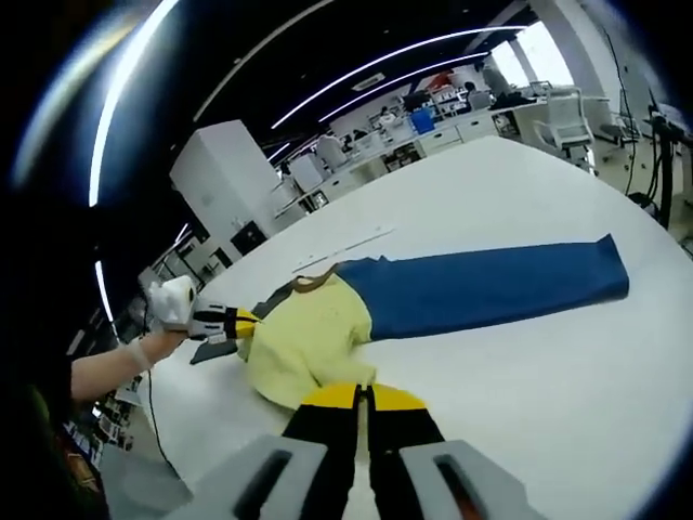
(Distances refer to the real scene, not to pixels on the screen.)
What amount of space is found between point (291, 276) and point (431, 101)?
19.307ft

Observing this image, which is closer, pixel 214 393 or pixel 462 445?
pixel 462 445

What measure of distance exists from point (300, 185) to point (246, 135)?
1599 mm

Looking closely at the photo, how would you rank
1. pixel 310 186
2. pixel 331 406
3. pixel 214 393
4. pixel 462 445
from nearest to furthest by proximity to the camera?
pixel 462 445 → pixel 331 406 → pixel 214 393 → pixel 310 186

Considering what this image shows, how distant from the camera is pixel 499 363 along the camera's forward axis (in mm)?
152

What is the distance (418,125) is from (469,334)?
2365mm

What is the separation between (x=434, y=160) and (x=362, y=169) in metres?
1.99

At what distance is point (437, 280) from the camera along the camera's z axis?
0.884ft

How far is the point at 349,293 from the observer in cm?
35.2

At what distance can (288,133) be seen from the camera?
4918 millimetres

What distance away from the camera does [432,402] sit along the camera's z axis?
16.1 cm

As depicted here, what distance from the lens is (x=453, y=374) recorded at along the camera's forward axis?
6.74 inches

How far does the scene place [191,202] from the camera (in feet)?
8.47

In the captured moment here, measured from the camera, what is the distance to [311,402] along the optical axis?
0.278 feet

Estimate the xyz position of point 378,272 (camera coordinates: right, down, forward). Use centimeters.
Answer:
(2.8, -0.5, 34.9)

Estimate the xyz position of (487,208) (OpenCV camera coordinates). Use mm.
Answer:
(215, -114, 331)

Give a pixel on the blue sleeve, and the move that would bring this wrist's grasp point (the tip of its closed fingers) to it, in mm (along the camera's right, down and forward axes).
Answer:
(498, 287), offset (133, -43, 80)

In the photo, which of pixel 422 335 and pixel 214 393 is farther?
pixel 214 393
